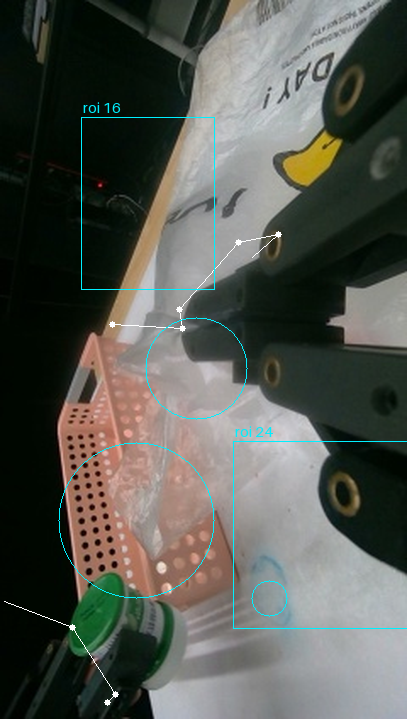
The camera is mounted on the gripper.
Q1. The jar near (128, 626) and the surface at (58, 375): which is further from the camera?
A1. I think the surface at (58, 375).

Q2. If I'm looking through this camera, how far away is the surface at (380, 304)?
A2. Looks like 0.208 m.

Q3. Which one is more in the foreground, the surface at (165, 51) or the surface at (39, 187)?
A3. That's the surface at (39, 187).

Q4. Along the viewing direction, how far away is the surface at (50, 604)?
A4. About 0.916 m.

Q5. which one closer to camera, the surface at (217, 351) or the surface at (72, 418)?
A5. Going with the surface at (217, 351).

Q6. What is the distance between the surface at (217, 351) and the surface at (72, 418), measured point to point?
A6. It comes to 0.492 m.

